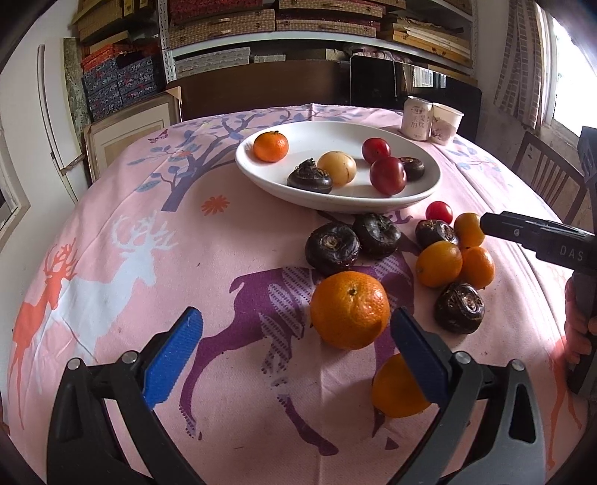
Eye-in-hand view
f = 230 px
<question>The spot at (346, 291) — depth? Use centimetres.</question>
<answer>11.7 centimeters</answer>
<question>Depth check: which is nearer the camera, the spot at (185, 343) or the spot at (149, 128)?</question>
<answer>the spot at (185, 343)</answer>
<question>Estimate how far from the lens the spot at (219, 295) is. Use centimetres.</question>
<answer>16.0 centimeters</answer>
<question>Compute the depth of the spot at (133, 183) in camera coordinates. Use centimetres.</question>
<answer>28.5 centimeters</answer>
